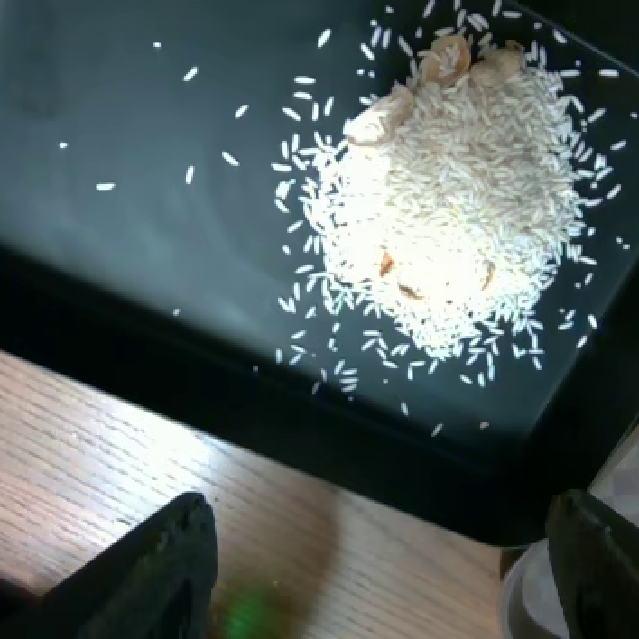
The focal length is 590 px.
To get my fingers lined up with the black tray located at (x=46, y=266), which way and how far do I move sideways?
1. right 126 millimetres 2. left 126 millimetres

2

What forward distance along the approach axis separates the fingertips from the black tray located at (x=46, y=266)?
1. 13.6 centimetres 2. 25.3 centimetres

1

